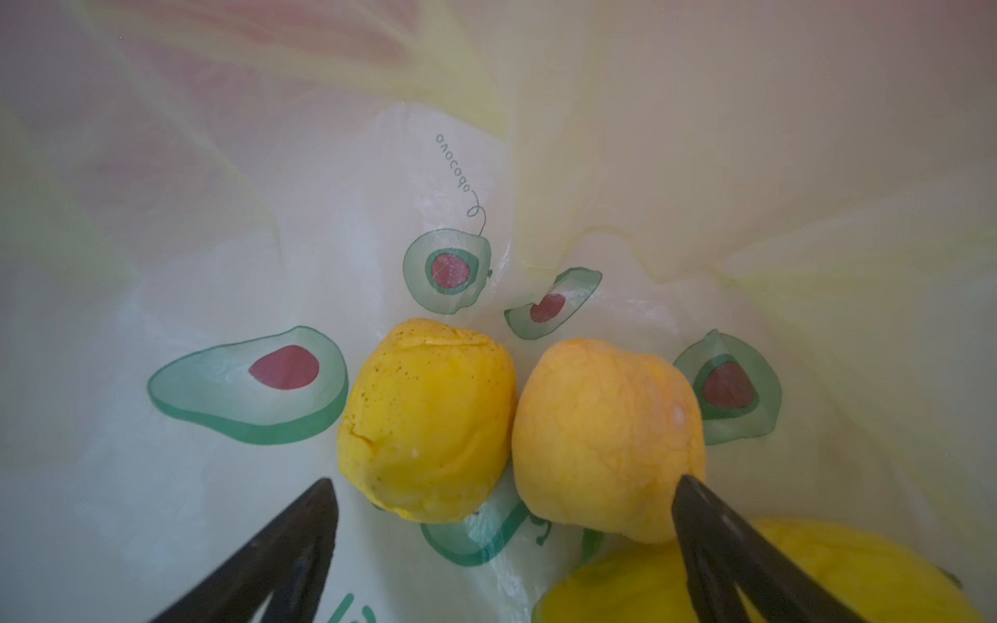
Looking through the camera, which side of the yellow fruit at column 426, row 420 does the yellow-orange fruit at column 606, row 439 not sit on, left or right?
Answer: left
When passing the yellow fruit at column 426, row 420 over to the yellow-orange fruit at column 606, row 439, does the object travel leftward in the photo?
Answer: no
